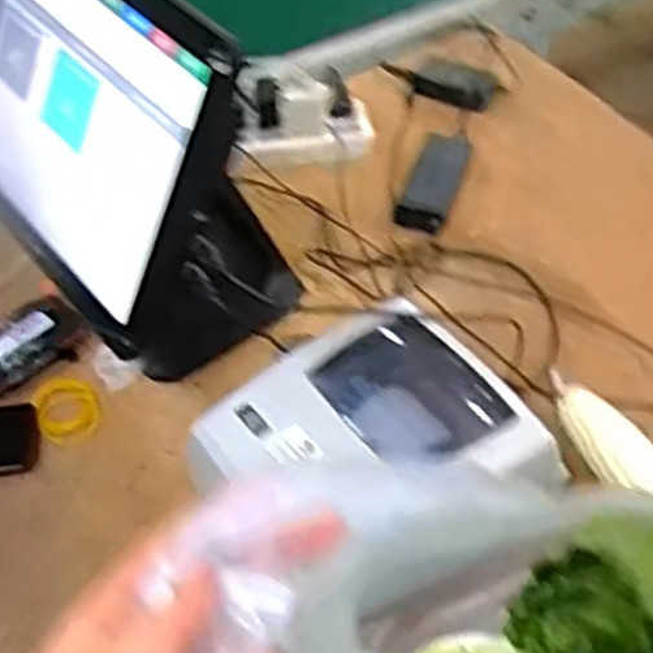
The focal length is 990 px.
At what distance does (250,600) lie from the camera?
328 millimetres

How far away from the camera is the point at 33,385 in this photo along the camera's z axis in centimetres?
93.9

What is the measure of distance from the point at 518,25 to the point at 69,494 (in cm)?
94.7

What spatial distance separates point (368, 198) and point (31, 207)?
1.239 ft

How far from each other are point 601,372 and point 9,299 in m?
0.60

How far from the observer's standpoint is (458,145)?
44.78 inches

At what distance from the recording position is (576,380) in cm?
93.3

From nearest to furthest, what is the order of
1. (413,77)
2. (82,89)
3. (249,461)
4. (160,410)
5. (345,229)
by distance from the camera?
1. (249,461)
2. (82,89)
3. (160,410)
4. (345,229)
5. (413,77)

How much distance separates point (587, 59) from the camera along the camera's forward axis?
234.9 cm

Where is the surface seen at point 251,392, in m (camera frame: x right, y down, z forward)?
(-0.056, 0.050, 0.746)

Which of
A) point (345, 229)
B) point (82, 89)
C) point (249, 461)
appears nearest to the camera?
point (249, 461)

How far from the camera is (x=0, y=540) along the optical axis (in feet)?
2.70

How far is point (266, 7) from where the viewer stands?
6.050ft

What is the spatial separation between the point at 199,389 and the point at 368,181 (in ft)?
1.09

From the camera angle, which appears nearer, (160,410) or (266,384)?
(266,384)

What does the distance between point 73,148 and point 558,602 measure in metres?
0.56

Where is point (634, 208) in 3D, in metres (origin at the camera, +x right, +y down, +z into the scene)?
(0.340, -0.129, 1.127)

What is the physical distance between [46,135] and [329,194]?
1.172ft

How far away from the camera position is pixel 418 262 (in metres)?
1.03

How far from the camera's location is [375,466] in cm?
77.3

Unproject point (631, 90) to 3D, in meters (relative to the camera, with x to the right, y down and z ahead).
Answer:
(0.711, -0.550, 2.398)

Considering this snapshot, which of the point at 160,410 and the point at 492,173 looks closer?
the point at 160,410

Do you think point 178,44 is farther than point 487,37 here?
No
